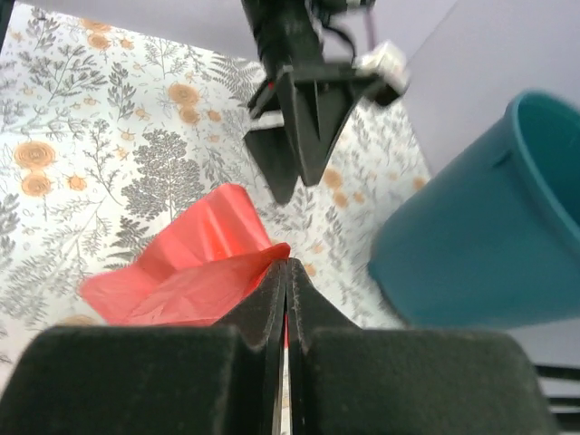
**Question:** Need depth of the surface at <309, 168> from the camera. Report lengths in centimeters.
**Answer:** 27 centimetres

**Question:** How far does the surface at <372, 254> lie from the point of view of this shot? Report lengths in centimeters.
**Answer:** 54 centimetres

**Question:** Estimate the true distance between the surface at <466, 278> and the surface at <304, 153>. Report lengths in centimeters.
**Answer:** 24 centimetres

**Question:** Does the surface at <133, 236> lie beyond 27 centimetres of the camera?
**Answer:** Yes

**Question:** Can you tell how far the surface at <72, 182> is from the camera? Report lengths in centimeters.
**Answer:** 41 centimetres

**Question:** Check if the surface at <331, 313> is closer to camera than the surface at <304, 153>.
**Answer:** Yes

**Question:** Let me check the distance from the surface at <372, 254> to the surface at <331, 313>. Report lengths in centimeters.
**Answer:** 47 centimetres

